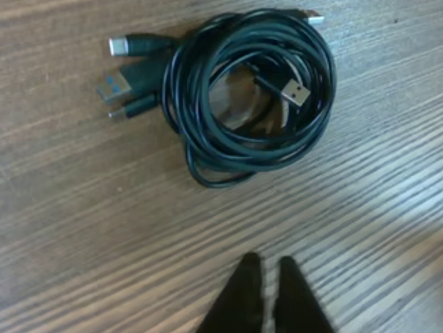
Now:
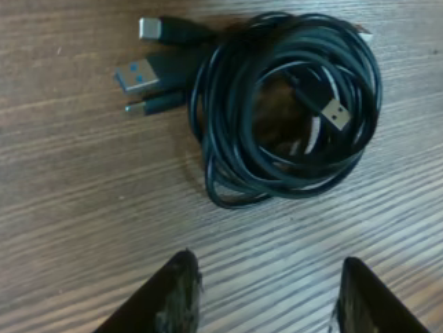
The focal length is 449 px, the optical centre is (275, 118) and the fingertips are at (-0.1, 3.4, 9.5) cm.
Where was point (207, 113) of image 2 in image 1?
[176, 110]
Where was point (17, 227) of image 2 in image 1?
[38, 223]
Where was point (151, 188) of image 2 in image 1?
[144, 178]
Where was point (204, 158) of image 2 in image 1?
[184, 148]
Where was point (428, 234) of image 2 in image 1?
[420, 189]
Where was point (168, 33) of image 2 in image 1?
[134, 48]
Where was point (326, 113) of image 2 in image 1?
[286, 93]
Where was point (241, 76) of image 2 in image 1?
[198, 75]
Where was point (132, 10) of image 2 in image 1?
[102, 33]
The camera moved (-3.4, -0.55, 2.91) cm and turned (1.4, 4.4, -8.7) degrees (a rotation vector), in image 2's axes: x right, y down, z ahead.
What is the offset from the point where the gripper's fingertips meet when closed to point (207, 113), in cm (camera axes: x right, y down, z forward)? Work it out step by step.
In image 1: (176, 110)
Lens distortion: small
With the camera's turn undone = (176, 110) rotated by (-1.4, -4.4, 8.7) degrees = (141, 103)
Disparity in x = 141 - 207 = -66 px
Pixels from centre = 141 - 275 = -134 px
Depth = (focal length · move right - pixels from centre · move ahead) / disparity = (449 · (-3.4) - (-134) · 2.91) / (-66) = (-1526.6 - (-389.94)) / (-66) = -1136.66 / (-66) = 17.2 cm
Right of the camera = (x - centre x) · depth / focal length = (207 - 275) · 17.2 / 449 = -2.6 cm
Down from the camera = (y - centre y) · depth / focal length = (113 - 118) · 17.2 / 449 = -0.2 cm
From the fingertips = (right, down, depth) - fingertips = (-2.6, -0.2, 17.2) - (-0.1, 3.4, 9.5) = (-2.5, -3.6, 7.7) cm
Is that point where the fingertips would close? no
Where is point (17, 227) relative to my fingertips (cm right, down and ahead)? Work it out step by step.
In image 1: (38, 223)
Lens distortion: small
With the camera's turn undone = (38, 223) rotated by (-1.4, -4.4, 8.7) degrees = (-24, 198)
Disparity in x = -24 - 17 = -41 px
Pixels from centre = -24 - 275 = -299 px
Depth = (focal length · move right - pixels from centre · move ahead) / disparity = (449 · (-3.4) - (-299) · 2.91) / (-41) = (-1526.6 - (-870.09)) / (-41) = -656.51 / (-41) = 16.0 cm
Right of the camera ≈ -9.3 cm
Down from the camera ≈ 4.0 cm
From the fingertips = (right, down, depth) - fingertips = (-9.3, 4.0, 16.0) - (-0.1, 3.4, 9.5) = (-9.2, 0.6, 6.5) cm
Is that point where the fingertips would close? no
